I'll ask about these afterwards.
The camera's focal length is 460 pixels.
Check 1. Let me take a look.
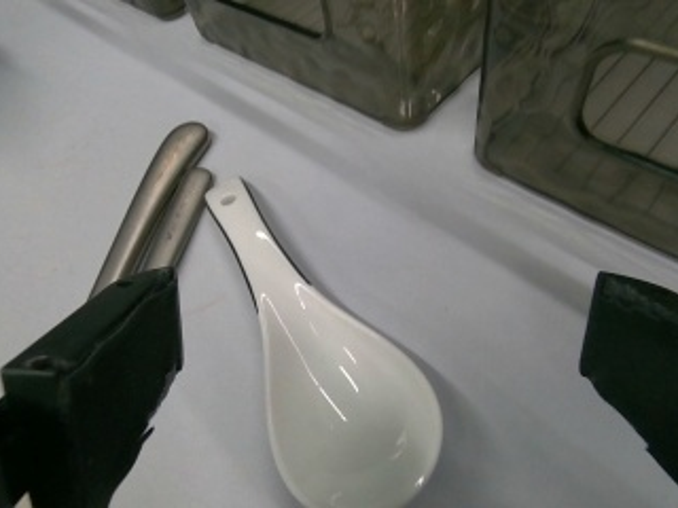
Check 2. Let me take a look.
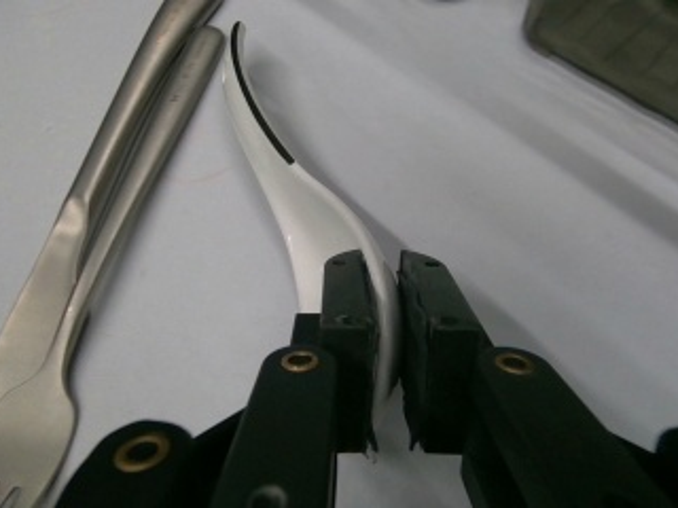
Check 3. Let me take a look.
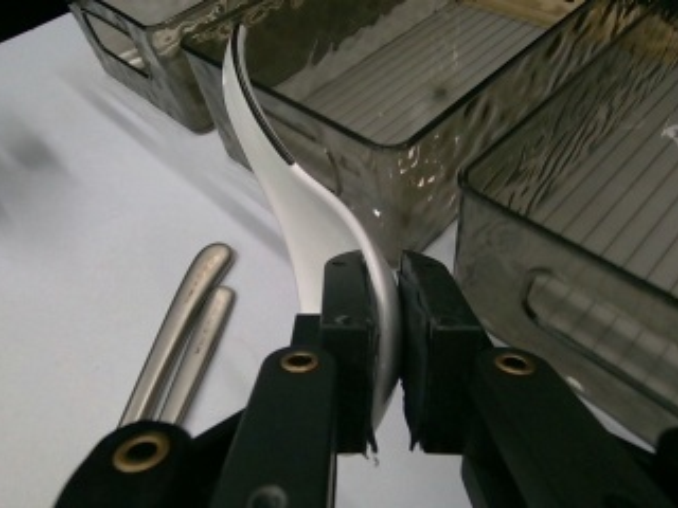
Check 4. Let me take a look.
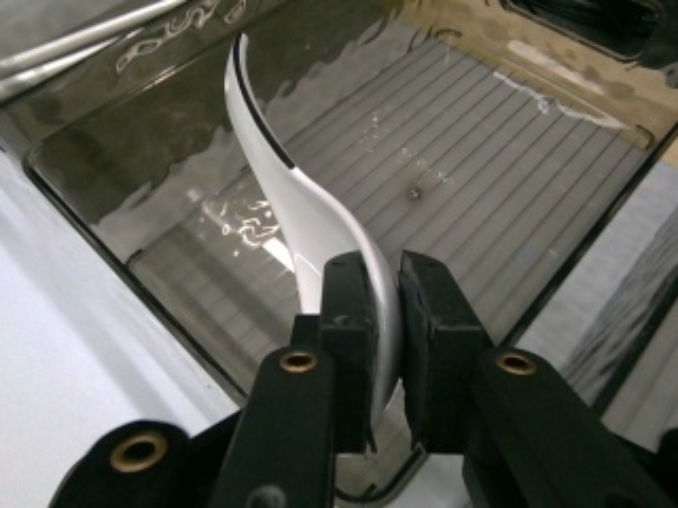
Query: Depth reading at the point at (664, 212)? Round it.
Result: 23 centimetres
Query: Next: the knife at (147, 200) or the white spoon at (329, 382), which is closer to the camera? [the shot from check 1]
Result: The white spoon
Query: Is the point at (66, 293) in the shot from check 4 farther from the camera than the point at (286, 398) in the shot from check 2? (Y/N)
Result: Y
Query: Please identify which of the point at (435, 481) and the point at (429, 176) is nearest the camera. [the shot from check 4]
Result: The point at (435, 481)
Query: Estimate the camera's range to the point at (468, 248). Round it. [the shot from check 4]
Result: 22 centimetres
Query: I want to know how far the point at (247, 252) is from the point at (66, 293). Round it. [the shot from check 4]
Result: 8 centimetres
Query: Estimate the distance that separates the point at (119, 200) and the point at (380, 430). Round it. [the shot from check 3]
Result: 21 centimetres
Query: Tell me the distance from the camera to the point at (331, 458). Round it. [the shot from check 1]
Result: 12 centimetres
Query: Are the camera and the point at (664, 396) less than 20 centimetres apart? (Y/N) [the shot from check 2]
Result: Y
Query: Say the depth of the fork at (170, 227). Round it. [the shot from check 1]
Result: 18 centimetres
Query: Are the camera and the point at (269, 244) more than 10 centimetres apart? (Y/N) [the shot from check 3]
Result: Y
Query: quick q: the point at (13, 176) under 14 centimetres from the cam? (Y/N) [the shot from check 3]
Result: N
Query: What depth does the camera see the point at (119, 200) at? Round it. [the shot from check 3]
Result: 29 centimetres
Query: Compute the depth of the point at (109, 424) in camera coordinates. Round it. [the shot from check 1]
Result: 6 centimetres
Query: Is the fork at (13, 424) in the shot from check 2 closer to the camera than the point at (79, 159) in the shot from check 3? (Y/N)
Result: Y
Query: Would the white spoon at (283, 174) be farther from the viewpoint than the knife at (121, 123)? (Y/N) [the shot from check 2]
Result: N
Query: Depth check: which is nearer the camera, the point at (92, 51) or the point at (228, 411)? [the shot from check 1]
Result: The point at (228, 411)
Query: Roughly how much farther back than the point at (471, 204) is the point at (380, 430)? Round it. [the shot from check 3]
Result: 3 centimetres
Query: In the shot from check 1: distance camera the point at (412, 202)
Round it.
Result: 16 centimetres
